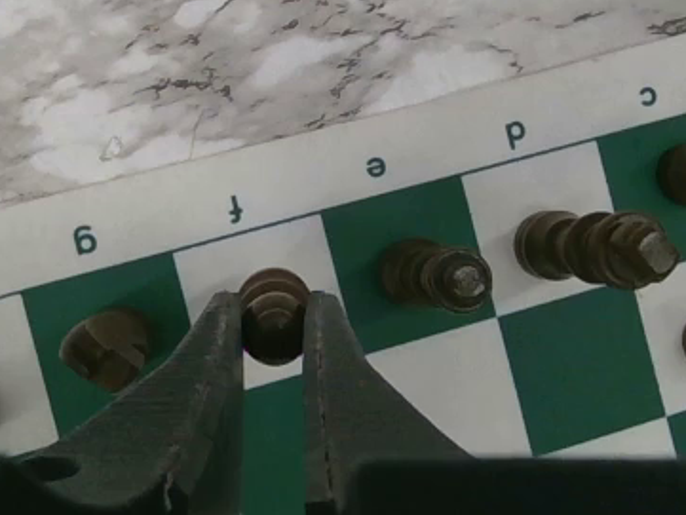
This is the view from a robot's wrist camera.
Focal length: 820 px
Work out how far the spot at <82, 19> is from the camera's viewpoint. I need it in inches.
7.7 in
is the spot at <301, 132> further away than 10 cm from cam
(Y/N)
Y
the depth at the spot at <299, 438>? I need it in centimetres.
20.4 cm
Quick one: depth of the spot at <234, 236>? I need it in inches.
7.9 in
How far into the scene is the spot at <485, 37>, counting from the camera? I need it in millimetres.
210 mm
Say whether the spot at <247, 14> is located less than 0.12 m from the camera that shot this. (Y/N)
N
